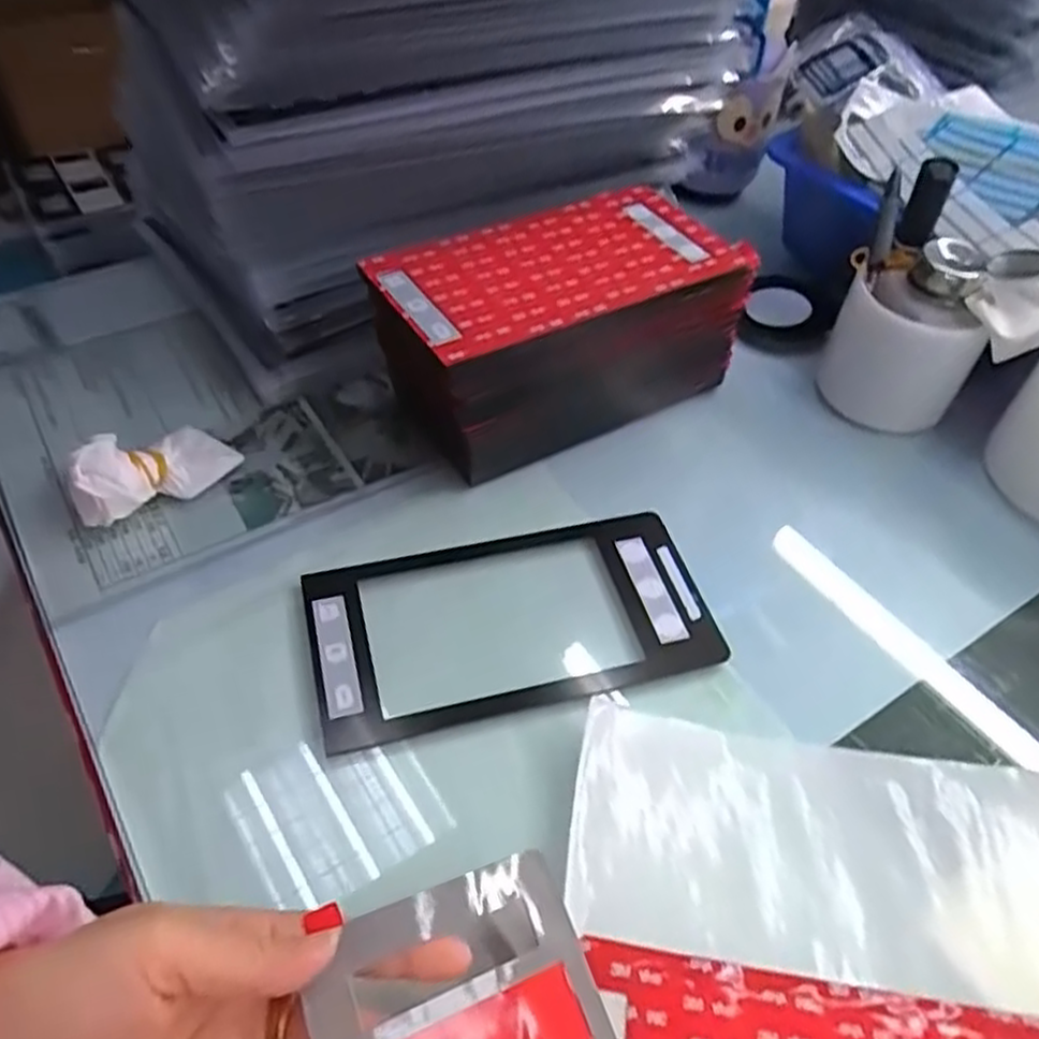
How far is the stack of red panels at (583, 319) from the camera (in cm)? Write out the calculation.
Edges: (387, 370), (759, 265)
Actual span ≈ 22.8 cm
Apparent span = √((759 - 387)² + (370 - 265)²) = 387 px
Focal length ≈ 800 px
Distance from the camera = focal length · actual span / apparent span = 800 · 22.8 / 387 = 47.1 cm
